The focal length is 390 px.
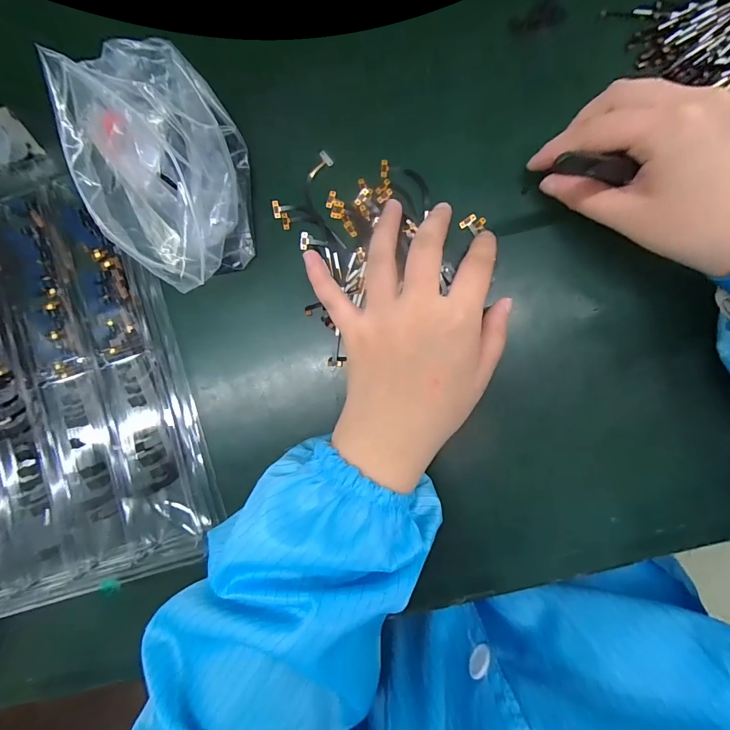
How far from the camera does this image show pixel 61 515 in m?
0.258

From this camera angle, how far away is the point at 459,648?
260 millimetres

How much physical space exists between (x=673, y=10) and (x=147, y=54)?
12.15 inches

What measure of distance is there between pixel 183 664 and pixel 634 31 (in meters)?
0.457

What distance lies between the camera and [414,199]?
25.2 cm

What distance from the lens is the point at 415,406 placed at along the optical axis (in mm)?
195

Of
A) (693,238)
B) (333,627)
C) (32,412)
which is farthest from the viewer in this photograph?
(32,412)

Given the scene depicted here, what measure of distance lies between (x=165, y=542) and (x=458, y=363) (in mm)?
217

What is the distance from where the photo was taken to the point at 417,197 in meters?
0.252

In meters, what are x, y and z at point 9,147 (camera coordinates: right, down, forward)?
(-0.227, -0.139, 0.252)

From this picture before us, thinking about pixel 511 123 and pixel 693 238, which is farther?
pixel 511 123

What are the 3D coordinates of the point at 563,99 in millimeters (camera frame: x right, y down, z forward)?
(124, -166, 247)

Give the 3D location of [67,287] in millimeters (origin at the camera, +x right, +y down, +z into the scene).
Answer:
(-196, -51, 260)

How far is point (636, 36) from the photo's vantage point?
24.7cm

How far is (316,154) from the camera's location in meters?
0.260

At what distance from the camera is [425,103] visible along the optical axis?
259 millimetres

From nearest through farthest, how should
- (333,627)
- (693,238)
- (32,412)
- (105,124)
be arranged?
(333,627) → (693,238) → (105,124) → (32,412)

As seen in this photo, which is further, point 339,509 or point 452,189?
point 452,189

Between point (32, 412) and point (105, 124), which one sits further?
point (32, 412)

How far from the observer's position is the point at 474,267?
0.700 feet

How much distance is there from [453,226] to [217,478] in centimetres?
22.1

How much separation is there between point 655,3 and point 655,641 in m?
0.371

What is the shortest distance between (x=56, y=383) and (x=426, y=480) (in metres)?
0.246
